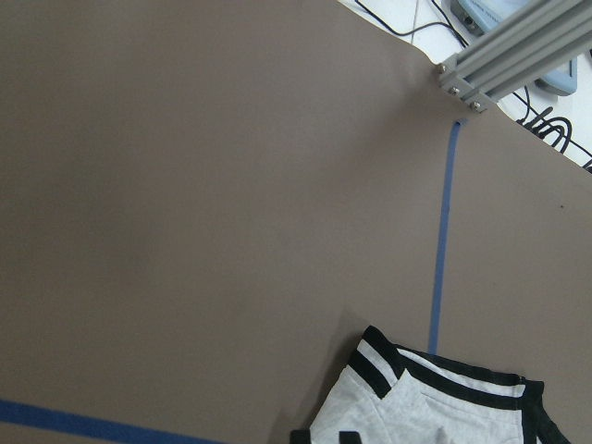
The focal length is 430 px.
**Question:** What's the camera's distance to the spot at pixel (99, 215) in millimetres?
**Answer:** 263 millimeters

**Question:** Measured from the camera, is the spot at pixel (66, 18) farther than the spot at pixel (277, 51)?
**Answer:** no

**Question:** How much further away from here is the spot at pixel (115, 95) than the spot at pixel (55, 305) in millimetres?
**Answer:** 48 millimeters

